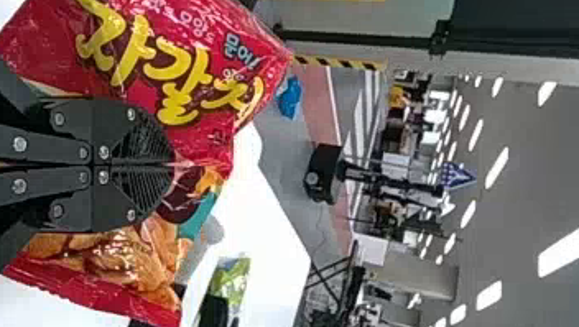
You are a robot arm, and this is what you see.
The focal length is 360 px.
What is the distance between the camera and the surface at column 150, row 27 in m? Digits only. 0.22
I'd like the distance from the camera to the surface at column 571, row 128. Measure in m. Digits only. 4.30
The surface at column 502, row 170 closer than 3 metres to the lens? no
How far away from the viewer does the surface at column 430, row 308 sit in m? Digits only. 8.72
